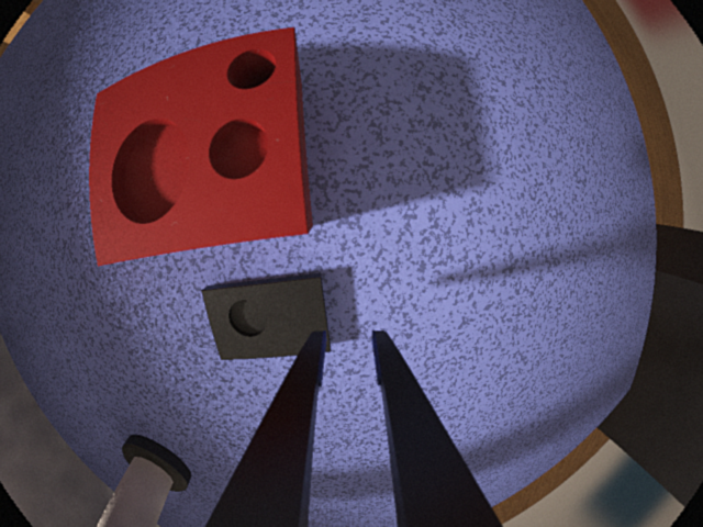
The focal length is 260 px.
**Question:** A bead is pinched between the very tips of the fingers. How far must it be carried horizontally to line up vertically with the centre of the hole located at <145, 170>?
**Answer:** 122 millimetres

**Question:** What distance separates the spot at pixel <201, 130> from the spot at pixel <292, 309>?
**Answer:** 109 millimetres

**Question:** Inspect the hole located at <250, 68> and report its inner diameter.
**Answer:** 21 millimetres

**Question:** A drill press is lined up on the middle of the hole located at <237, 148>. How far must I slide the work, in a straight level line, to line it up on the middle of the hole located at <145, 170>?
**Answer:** 45 millimetres

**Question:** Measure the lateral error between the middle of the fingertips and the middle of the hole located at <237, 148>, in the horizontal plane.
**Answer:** 97 millimetres

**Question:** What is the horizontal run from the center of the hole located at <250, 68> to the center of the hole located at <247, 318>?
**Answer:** 127 millimetres

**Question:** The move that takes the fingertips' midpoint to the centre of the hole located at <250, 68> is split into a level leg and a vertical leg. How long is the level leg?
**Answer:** 130 millimetres

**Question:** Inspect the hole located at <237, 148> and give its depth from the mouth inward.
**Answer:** 10 millimetres

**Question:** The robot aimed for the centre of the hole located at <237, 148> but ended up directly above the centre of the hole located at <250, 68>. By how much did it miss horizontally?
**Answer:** 36 millimetres

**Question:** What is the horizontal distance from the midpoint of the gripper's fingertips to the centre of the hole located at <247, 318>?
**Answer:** 60 millimetres

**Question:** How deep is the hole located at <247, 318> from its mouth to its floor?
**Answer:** 5 millimetres

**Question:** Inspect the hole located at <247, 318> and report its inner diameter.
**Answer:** 25 millimetres

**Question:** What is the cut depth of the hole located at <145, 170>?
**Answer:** 11 millimetres

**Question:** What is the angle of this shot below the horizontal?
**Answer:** 77°

